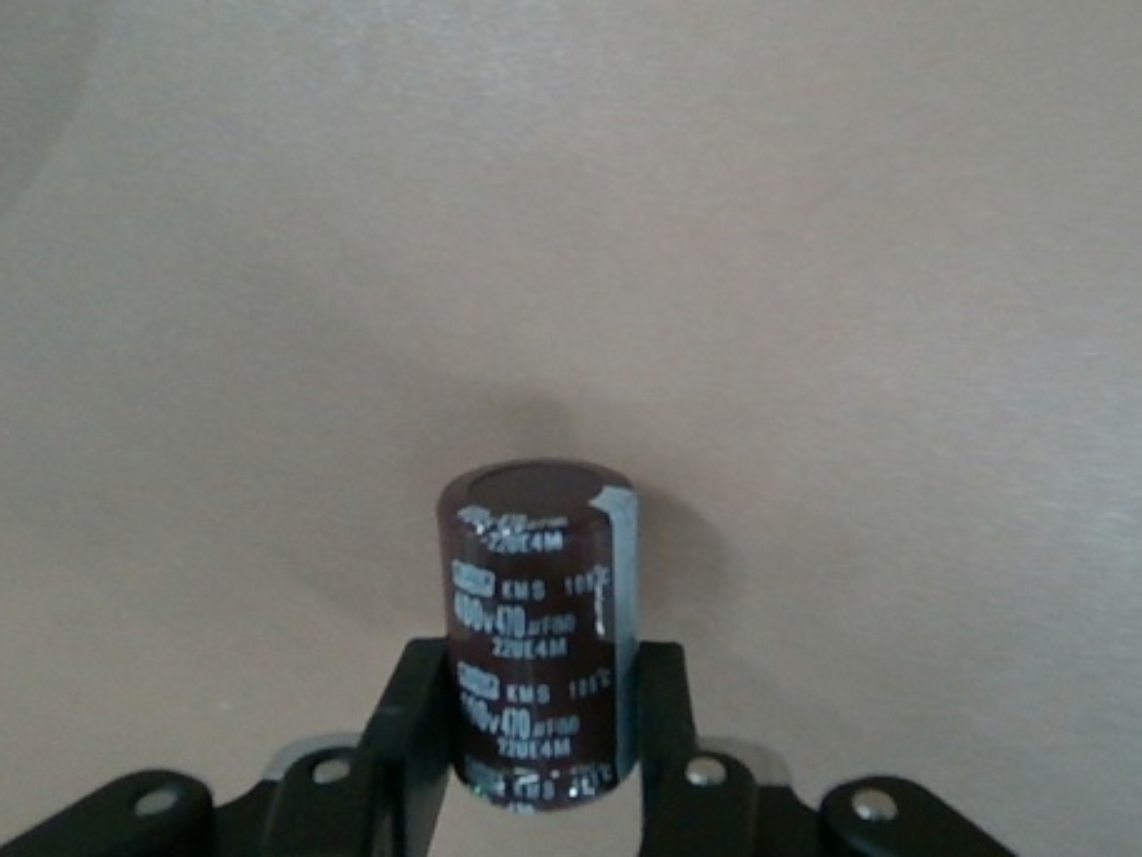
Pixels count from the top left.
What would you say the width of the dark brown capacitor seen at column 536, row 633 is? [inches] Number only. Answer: 1.1
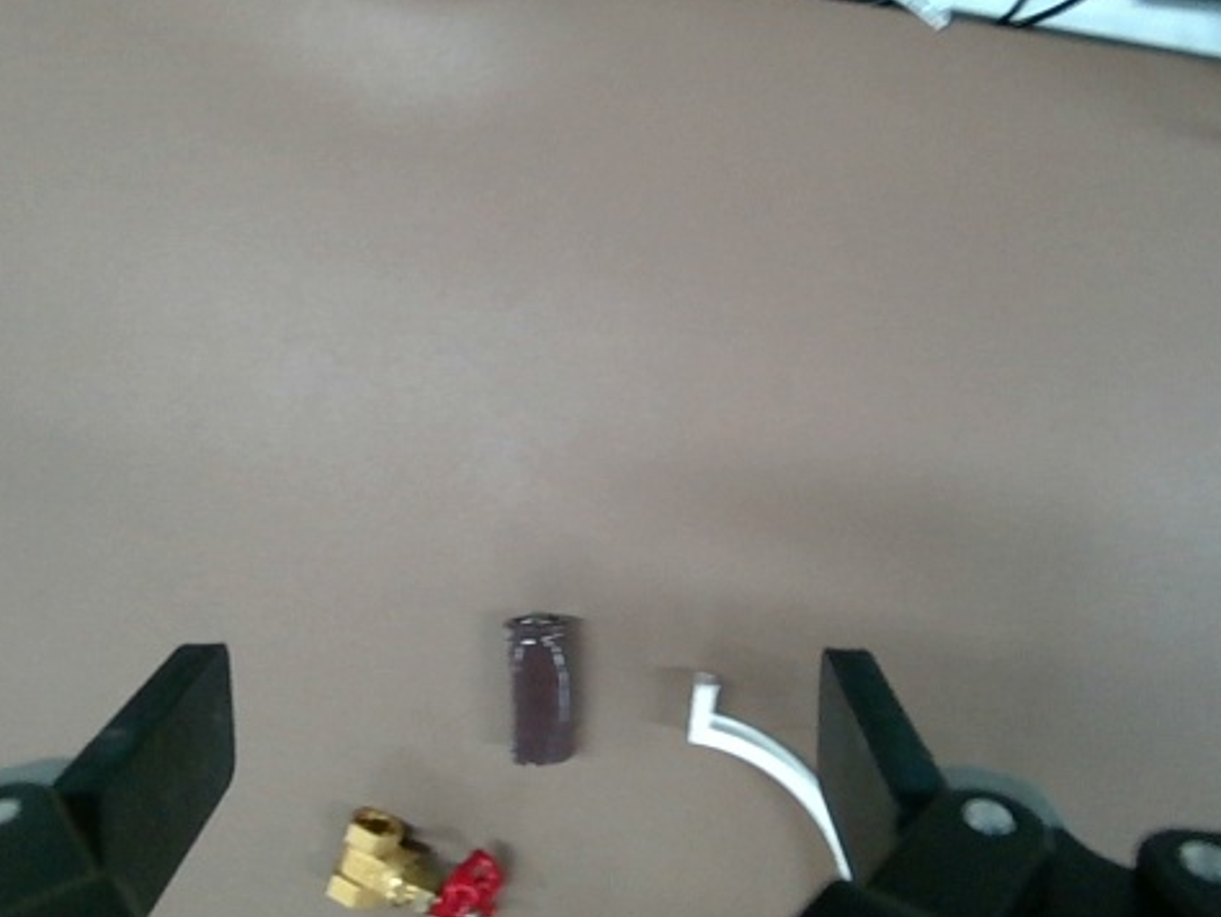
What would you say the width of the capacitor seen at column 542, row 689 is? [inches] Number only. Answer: 1.2
